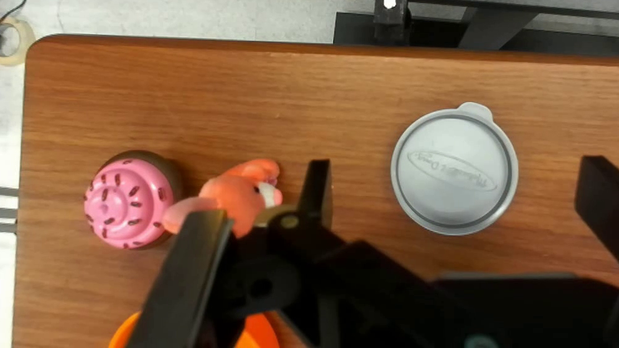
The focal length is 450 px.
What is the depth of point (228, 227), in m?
0.11
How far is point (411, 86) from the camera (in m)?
0.26
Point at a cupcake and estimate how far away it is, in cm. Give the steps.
Location: (129, 203)
Edges: (113, 247), (149, 152)
Size in the image = sqrt((149 - 113)**2 + (247 - 152)**2) = 102 px
Real size ~ 4.9 cm
Distance = focal length * real size / size in the image = 450 * 4.9 / 102 = 21.6 cm
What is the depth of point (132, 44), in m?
0.27
